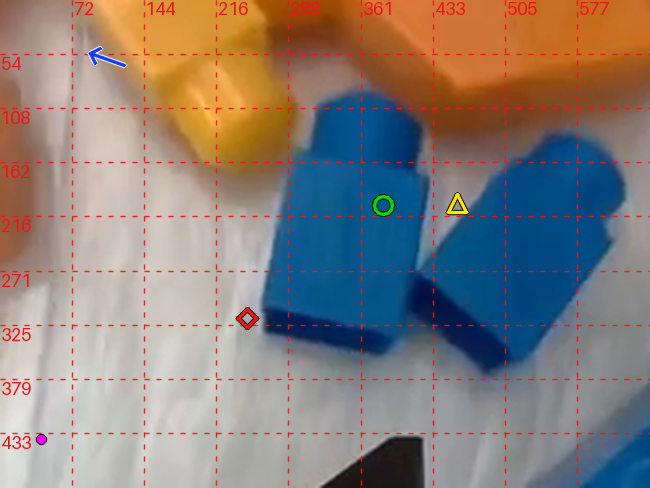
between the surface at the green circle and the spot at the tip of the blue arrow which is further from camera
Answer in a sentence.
Measured from the camera, the farther of the surface at the green circle and the spot at the tip of the blue arrow is the spot at the tip of the blue arrow.
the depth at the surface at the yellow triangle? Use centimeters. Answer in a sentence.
The distance from the camera to the surface at the yellow triangle is 22.8 cm.
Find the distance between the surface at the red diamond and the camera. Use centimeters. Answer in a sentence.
The surface at the red diamond appears at a camera distance of 21.6 cm.
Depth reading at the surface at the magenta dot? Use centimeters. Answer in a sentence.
The camera is separated from the surface at the magenta dot by 20.4 cm.
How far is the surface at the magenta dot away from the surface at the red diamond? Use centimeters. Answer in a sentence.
Measured point to point, the surface at the magenta dot and the surface at the red diamond are 5.5 cm apart.
